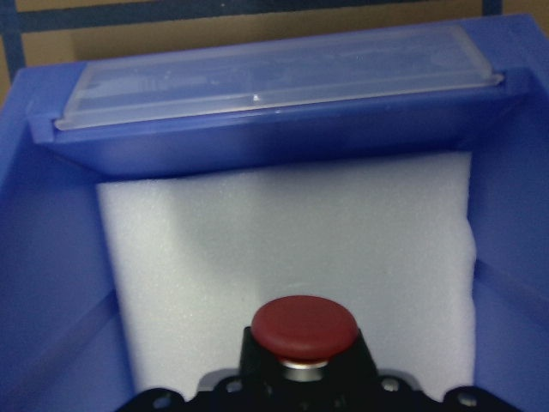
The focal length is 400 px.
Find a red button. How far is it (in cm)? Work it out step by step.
Location: (304, 326)
Opposite edges: (250, 329), (358, 329)
Apparent size = 358 − 250 = 108 px
True size ≈ 3.8 cm
Distance = focal length × true size / apparent size = 400 × 3.8 / 108 = 14.1 cm
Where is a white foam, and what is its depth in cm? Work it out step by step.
Location: (283, 232)
Opposite edges: (119, 303), (472, 272)
Apparent size = √((472 − 119)² + (303 − 272)²) = 354 px
True size ≈ 17.0 cm
Distance = focal length × true size / apparent size = 400 × 17.0 / 354 = 19.2 cm
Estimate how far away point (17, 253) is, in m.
0.131
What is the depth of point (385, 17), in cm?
19.8
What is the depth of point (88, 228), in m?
0.174
